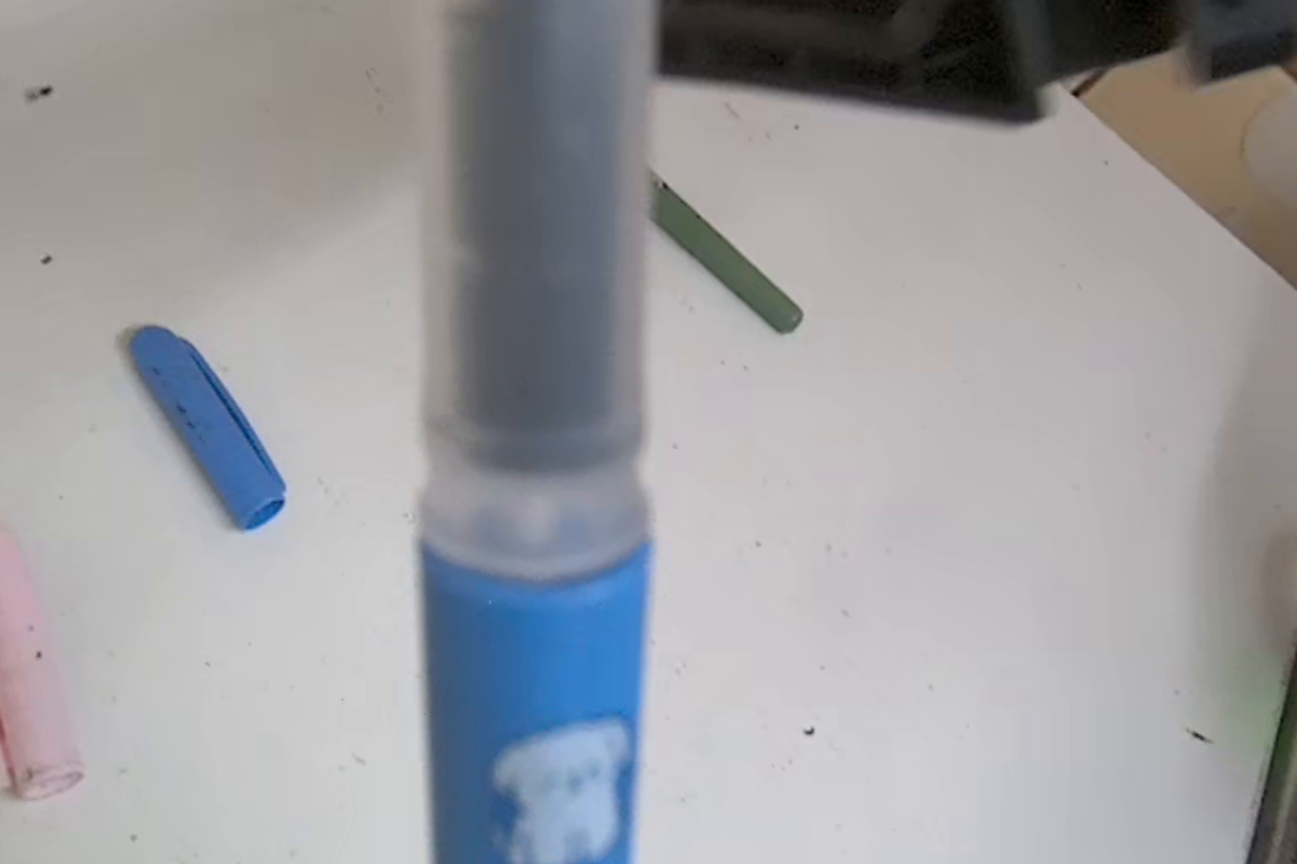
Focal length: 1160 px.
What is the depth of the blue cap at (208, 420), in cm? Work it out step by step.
Real size ≈ 5.9 cm
Edge pixels: (148, 326), (271, 517)
Apparent size = sqrt((271 - 148)^2 + (517 - 326)^2) = 227 px
Distance = focal length * real size / apparent size = 1160 * 5.9 / 227 = 30.1 cm
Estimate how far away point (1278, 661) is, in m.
0.422
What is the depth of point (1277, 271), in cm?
56.9
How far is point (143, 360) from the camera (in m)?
0.304
